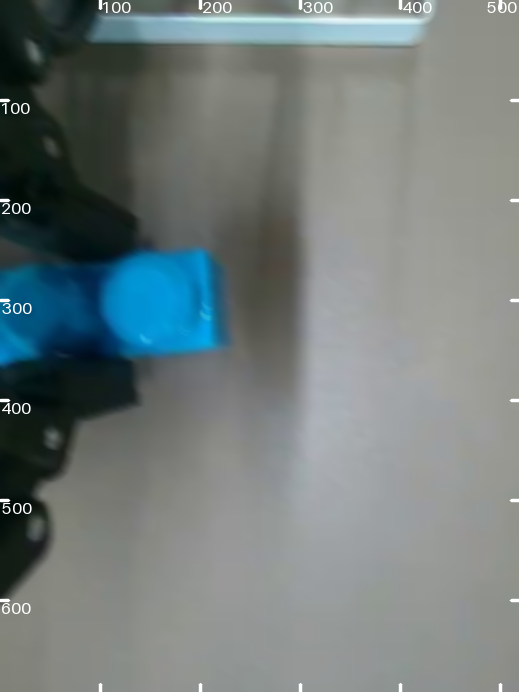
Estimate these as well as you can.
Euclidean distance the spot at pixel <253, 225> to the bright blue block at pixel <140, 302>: 7.1 centimetres
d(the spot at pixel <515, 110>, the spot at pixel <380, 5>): 6.4 centimetres
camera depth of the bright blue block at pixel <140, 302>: 13.3 centimetres
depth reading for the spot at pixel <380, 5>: 18.1 centimetres
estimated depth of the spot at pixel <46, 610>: 19.8 centimetres
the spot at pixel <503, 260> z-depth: 18.1 centimetres
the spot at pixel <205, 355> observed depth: 19.1 centimetres
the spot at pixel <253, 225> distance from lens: 18.8 centimetres
